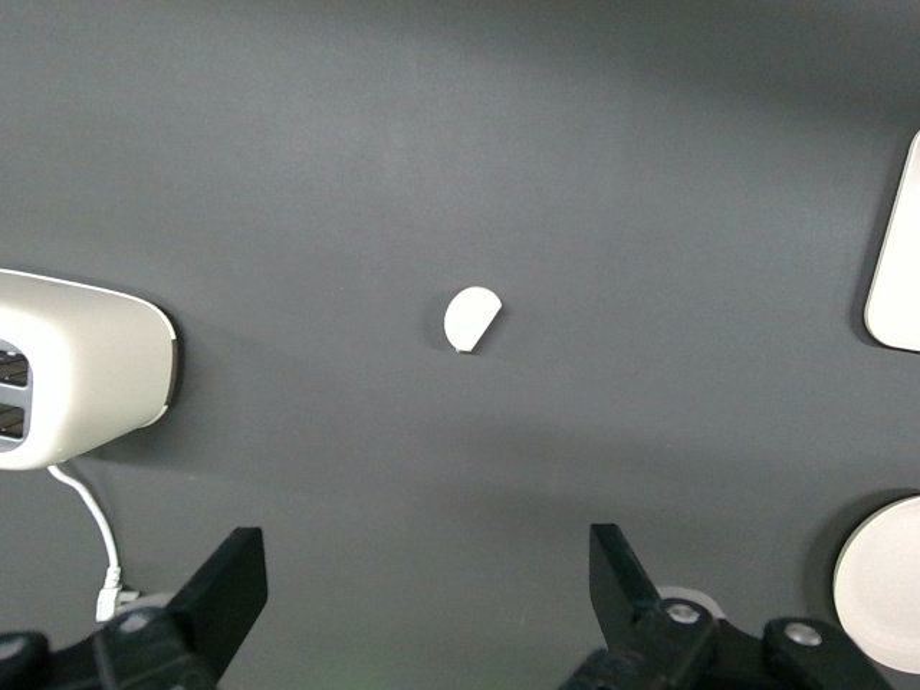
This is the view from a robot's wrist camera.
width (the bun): 0.04 m
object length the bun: 0.06 m
